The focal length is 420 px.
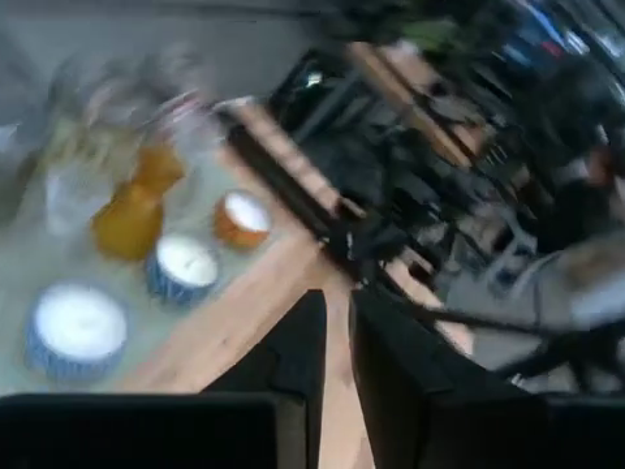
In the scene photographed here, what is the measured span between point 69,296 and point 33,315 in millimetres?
27

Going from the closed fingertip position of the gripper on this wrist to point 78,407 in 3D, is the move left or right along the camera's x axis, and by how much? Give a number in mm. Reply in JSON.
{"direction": "left", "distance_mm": 27}

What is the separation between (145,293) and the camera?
0.346 m

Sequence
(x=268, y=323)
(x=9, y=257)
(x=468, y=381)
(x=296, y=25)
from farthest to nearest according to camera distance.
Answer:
(x=296, y=25) → (x=268, y=323) → (x=9, y=257) → (x=468, y=381)

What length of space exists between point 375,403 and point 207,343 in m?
0.498

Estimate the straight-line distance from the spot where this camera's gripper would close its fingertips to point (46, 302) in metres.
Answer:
0.283

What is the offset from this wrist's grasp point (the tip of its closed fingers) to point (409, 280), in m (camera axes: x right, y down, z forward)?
(0.202, 0.080, 0.810)

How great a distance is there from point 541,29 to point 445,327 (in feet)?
11.260

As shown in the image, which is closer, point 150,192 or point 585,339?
point 150,192

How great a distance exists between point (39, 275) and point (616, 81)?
4577 mm

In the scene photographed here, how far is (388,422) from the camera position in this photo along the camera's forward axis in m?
0.075

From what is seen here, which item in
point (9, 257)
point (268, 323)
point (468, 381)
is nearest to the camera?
point (468, 381)

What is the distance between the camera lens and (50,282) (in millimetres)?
327

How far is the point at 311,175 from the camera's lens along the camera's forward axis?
3.195 ft

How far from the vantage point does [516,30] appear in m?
3.454

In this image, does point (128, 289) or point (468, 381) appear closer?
point (468, 381)

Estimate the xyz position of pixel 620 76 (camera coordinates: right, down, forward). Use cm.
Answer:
(263.9, -135.7, 365.6)

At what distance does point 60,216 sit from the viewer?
363mm

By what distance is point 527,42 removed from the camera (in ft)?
11.272

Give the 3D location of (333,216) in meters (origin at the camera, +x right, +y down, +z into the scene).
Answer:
(0.044, -0.036, 0.882)

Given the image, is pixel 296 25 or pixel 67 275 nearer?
pixel 67 275

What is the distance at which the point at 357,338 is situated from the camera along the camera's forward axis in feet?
0.311

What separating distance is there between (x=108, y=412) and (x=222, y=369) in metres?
0.536

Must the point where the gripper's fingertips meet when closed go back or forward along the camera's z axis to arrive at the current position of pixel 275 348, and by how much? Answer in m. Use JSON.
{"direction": "back", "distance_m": 0.038}

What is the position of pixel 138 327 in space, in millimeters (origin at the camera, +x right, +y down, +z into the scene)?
(-136, 73, 324)

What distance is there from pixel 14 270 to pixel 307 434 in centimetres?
34.1

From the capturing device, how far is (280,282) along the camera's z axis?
2.329 feet
